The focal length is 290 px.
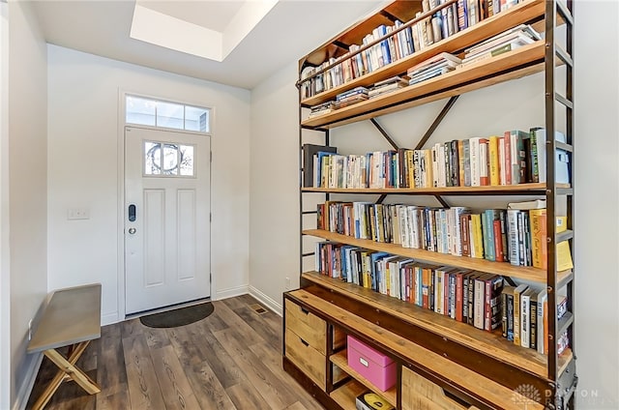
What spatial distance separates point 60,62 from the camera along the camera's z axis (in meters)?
2.63

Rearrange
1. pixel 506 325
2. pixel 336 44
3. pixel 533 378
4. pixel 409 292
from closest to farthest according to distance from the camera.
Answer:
pixel 533 378, pixel 506 325, pixel 409 292, pixel 336 44

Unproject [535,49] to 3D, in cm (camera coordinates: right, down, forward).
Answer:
(84, -58, 110)

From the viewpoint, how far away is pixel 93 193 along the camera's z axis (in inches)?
110

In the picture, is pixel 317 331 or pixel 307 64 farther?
pixel 307 64

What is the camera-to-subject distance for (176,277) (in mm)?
3279

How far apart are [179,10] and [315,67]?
130 cm

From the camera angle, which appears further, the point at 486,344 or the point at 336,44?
the point at 336,44

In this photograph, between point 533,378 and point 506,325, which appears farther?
point 506,325

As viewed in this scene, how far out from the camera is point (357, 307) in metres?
1.75

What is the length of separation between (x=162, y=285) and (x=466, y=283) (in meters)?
3.01

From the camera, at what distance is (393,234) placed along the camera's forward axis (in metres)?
1.74

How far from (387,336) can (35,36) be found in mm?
3124

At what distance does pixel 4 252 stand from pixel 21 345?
0.69m

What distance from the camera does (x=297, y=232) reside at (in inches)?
111

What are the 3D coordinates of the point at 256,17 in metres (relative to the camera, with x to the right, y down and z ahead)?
(-0.41, -1.45, 2.27)

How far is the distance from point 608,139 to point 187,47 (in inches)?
120

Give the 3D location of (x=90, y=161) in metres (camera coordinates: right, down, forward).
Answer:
(-2.08, -0.41, 2.78)

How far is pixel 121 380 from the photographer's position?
6.63ft

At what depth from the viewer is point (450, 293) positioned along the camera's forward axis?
4.75ft

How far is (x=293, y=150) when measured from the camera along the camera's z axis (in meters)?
2.88

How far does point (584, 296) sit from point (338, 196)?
1.54 metres

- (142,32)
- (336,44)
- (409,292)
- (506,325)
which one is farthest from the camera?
(142,32)
